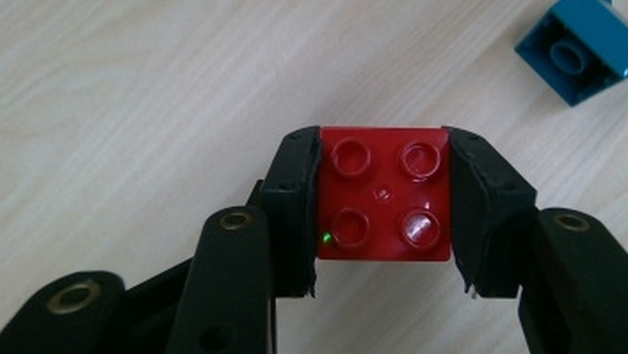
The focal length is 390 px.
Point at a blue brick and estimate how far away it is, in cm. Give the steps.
Location: (586, 47)
Edges: (549, 83), (620, 13)
Apparent size = sqrt((620 - 549)^2 + (83 - 13)^2) = 100 px
True size: about 3.4 cm
Distance = focal length * true size / apparent size = 390 * 3.4 / 100 = 13.3 cm
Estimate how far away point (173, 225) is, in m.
0.147
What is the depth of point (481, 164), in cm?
8.3
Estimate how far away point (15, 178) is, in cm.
15.5
